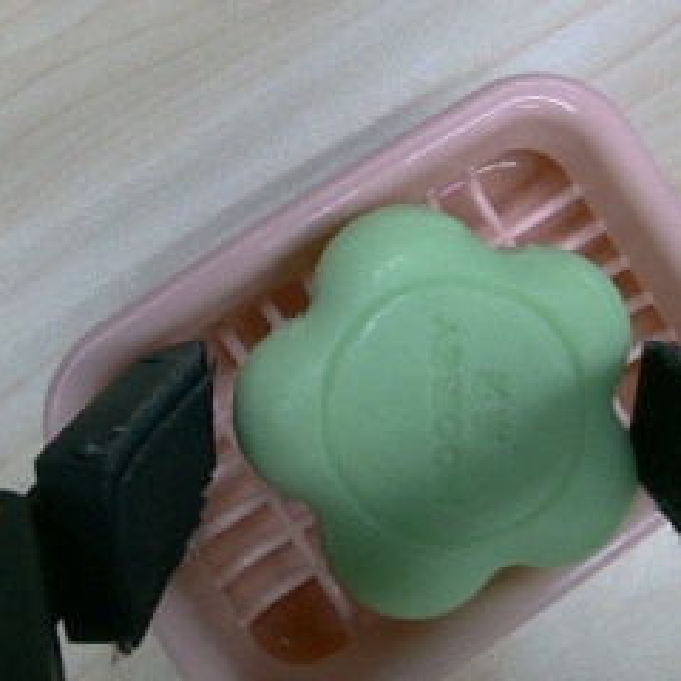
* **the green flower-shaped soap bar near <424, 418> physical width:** 53 millimetres
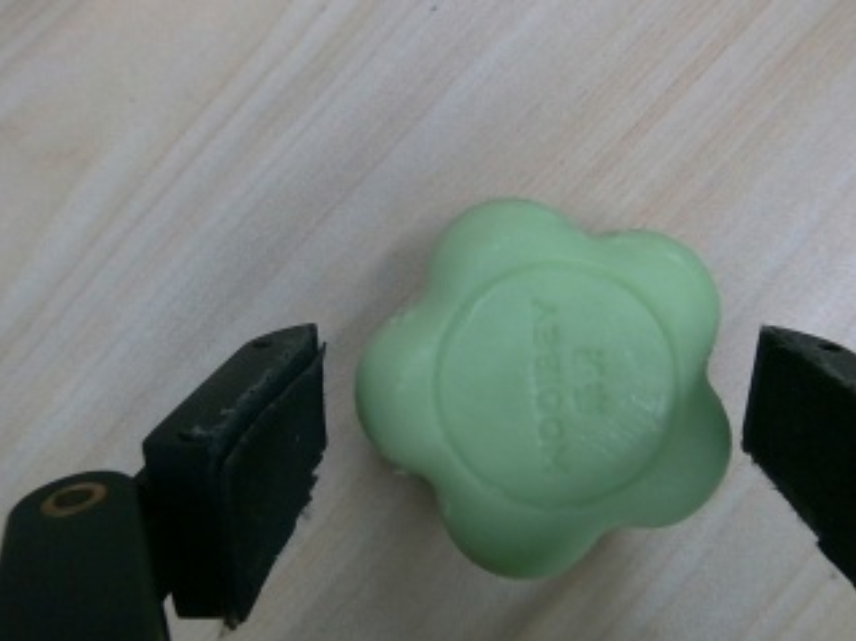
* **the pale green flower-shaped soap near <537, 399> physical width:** 57 millimetres
